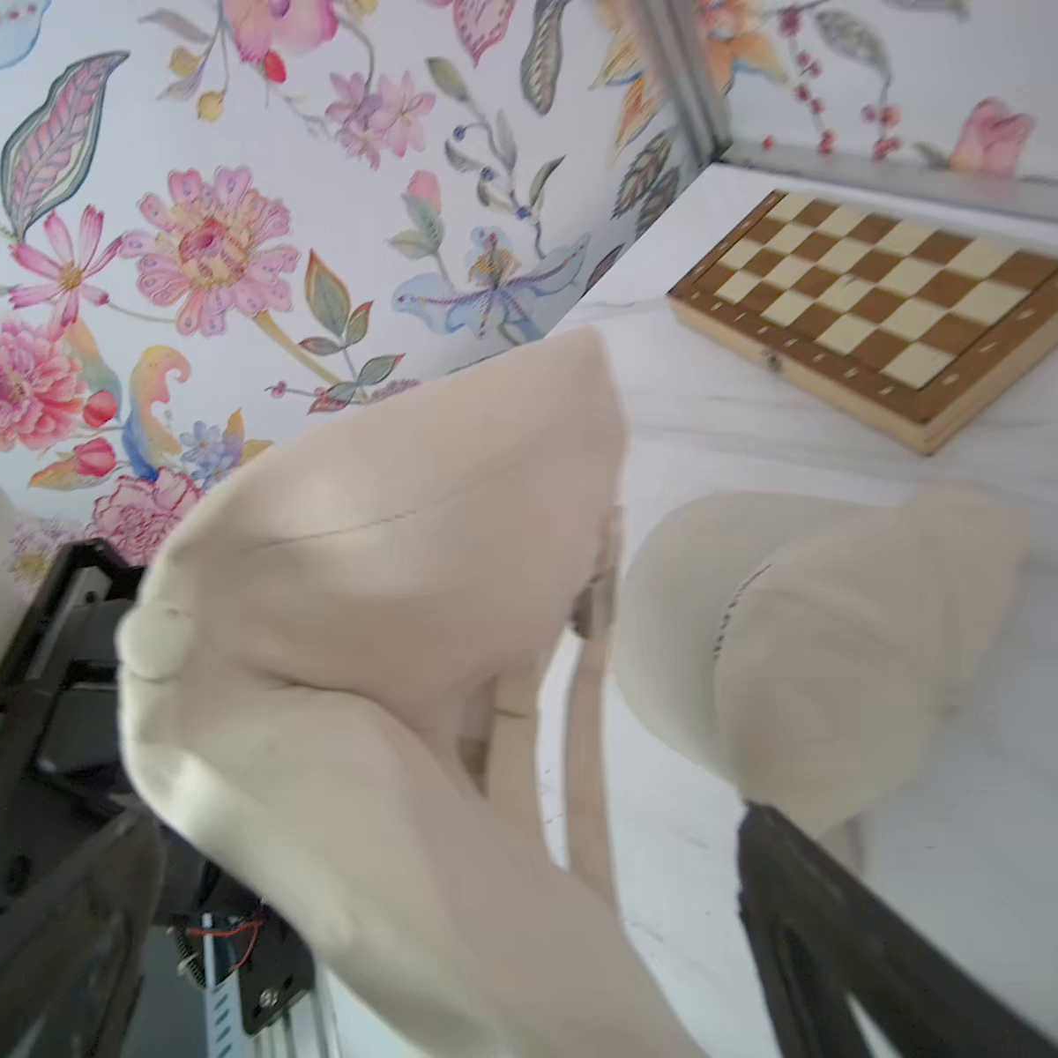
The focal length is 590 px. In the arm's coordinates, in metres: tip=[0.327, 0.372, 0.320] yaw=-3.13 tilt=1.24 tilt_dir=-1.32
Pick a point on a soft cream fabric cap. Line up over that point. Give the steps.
Soft cream fabric cap: pixel (809, 619)
Going straight down, the gripper lands at: (808, 980)
Offset right in the image ≈ 0.059 m
Offset up in the image ≈ 0.115 m
Image right, in the arm's axes = (cos(yaw), sin(yaw)) = (cos(-3.13), sin(-3.13)) = (-1.000, -0.012)
Image up, in the arm's axes = (-sin(yaw), cos(yaw)) = (0.012, -1.000)
Move = offset right · image right + offset up · image up = 0.059 · (-1.000, -0.012) + 0.115 · (0.012, -1.000) = (-0.058, -0.116) m
Goal = tip + move = (0.327, 0.372) + (-0.058, -0.116) = (0.269, 0.256) m
Distance to move = √((-0.058)² + (-0.116)²) = 0.130 m
Already lined up (within 0.02 m)? 0.130 ≥ 0.02, so no
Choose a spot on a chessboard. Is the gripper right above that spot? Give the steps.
Chessboard: pixel (903, 317)
Going straight down, the gripper lands at: (808, 980)
Offset right in the image ≈ 0.174 m
Offset up in the image ≈ 0.309 m
Image right, in the arm's axes = (cos(yaw), sin(yaw)) = (cos(-3.13), sin(-3.13)) = (-1.000, -0.012)
Image up, in the arm's axes = (-sin(yaw), cos(yaw)) = (0.012, -1.000)
Move = offset right · image right + offset up · image up = 0.174 · (-1.000, -0.012) + 0.309 · (0.012, -1.000) = (-0.170, -0.311) m
Goal = tip + move = (0.327, 0.372) + (-0.170, -0.311) = (0.157, 0.061) m
Distance to move = √((-0.170)² + (-0.311)²) = 0.354 m
Lined up (within 0.02 m)? 0.354 ≥ 0.02, so no
